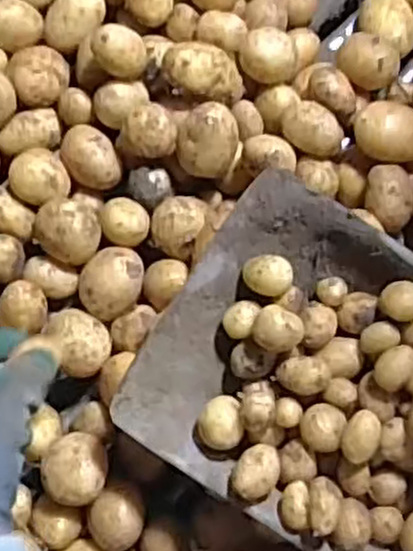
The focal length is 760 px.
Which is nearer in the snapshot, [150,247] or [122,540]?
[122,540]

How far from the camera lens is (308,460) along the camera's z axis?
1.518ft

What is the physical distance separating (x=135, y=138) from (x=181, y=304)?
0.448 feet

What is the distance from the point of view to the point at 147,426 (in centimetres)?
47.7

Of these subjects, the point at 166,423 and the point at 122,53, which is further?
the point at 122,53

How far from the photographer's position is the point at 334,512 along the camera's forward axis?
17.22 inches

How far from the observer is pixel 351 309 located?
0.47 metres

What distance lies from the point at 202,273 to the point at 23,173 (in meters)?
0.17

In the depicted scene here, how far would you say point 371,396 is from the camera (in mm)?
459

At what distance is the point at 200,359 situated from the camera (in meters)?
0.48

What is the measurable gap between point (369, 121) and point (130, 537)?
1.089ft

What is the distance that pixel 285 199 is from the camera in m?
0.47

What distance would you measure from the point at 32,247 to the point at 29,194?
40mm

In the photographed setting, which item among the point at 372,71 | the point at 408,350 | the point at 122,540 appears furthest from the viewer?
the point at 372,71

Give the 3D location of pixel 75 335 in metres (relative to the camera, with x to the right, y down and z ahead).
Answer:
(-0.090, 0.042, 0.535)

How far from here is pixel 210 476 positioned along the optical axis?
18.35 inches

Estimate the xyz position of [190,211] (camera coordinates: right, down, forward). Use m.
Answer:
(-0.011, -0.046, 0.547)

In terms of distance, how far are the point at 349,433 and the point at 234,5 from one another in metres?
0.33

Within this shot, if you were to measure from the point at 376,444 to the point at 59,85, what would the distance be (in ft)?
1.14

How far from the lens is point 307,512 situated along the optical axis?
1.458 ft

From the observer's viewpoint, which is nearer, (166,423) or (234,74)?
(166,423)

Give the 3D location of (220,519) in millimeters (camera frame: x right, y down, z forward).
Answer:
(10, 166, 517)

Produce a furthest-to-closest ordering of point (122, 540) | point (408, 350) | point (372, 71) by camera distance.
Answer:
1. point (372, 71)
2. point (122, 540)
3. point (408, 350)
